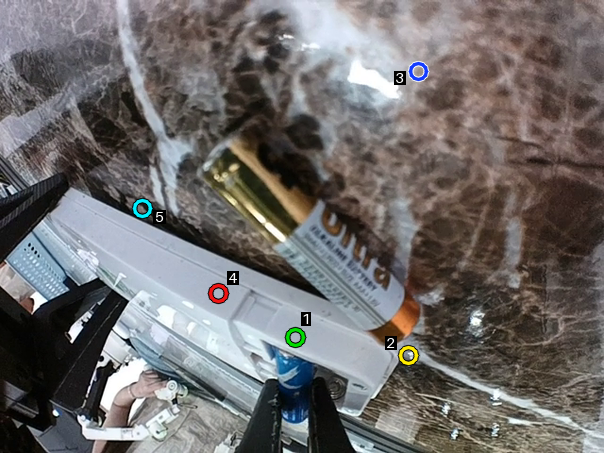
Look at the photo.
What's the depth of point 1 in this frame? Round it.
~6 centimetres.

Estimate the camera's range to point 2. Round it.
~7 centimetres.

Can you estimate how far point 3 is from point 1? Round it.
~5 centimetres.

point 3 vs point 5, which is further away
Point 5.

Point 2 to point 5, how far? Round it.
~9 centimetres.

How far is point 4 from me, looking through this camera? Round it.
~7 centimetres.

